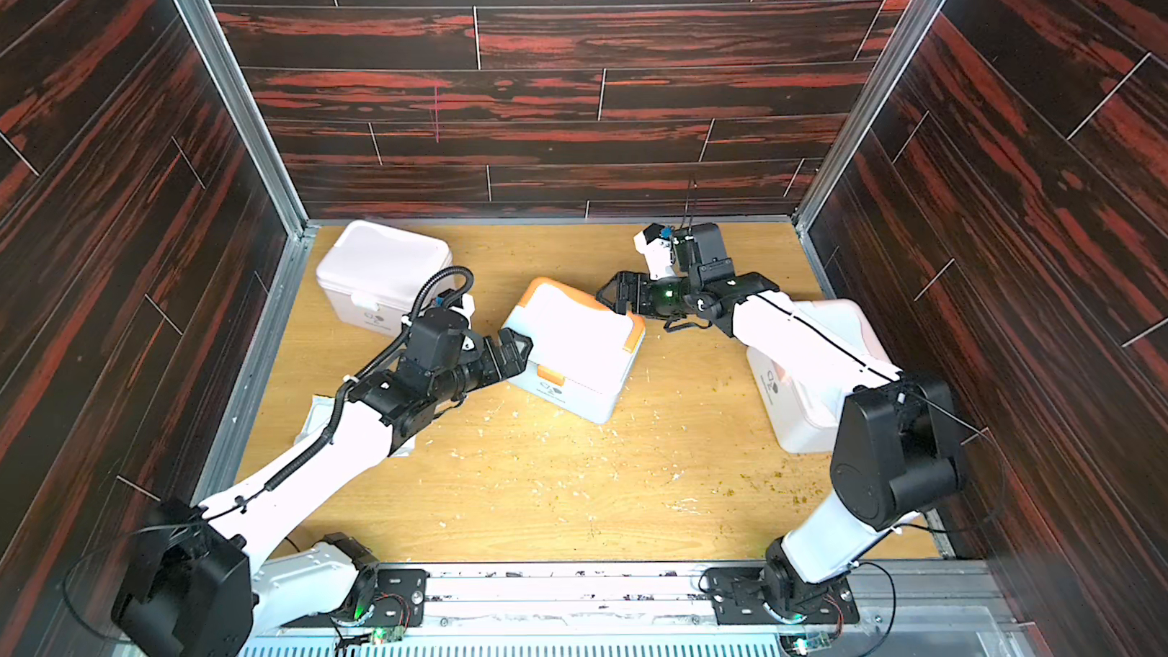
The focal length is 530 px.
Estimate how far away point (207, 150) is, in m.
0.924
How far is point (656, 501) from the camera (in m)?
0.841
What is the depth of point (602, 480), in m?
0.865
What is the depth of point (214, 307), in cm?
94.7
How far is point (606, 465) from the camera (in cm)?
87.9
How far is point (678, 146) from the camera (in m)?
1.079
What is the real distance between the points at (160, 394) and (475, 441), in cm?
49.5
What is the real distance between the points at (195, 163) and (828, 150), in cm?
121.0
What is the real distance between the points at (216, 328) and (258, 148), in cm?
36.6
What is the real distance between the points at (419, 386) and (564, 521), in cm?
37.1
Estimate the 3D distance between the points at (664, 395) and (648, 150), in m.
0.491
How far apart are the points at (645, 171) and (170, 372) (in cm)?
94.8
